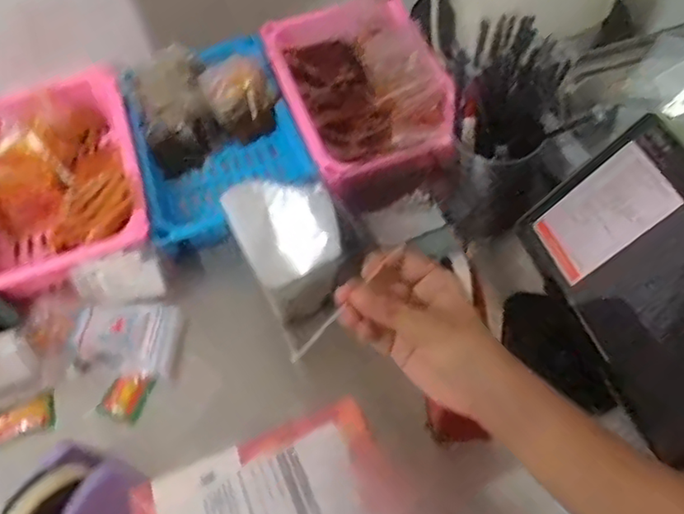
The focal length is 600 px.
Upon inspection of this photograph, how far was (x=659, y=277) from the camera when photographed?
48.9 cm

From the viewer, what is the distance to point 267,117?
0.778m

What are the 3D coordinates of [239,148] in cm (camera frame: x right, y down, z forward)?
(-13.5, -14.4, 78.2)

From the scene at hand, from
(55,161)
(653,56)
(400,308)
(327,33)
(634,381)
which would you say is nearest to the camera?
(400,308)

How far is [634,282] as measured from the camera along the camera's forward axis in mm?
506

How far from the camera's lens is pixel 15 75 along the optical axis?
75.8 cm

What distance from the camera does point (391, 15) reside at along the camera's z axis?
81.7cm

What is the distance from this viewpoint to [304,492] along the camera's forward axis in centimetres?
42.6

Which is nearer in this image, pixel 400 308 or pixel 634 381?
pixel 400 308

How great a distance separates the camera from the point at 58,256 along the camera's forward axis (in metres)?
0.671

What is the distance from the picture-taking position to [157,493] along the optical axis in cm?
43.8

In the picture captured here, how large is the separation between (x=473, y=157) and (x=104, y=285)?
1.325ft

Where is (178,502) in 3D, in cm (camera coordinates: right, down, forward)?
(-11.5, 17.2, 43.0)

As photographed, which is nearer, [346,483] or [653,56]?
[346,483]

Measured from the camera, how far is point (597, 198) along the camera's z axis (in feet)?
1.746

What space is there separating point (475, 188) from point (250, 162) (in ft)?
1.003

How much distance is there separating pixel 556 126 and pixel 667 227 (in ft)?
0.497

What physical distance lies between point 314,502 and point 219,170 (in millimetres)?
466

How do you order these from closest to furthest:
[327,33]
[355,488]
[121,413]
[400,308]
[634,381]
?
[400,308] < [355,488] < [634,381] < [121,413] < [327,33]

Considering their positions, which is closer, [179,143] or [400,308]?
[400,308]

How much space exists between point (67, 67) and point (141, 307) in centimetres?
35.8

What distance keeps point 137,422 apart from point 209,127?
0.371m

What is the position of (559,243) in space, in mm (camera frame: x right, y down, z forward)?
(203, -13, 558)
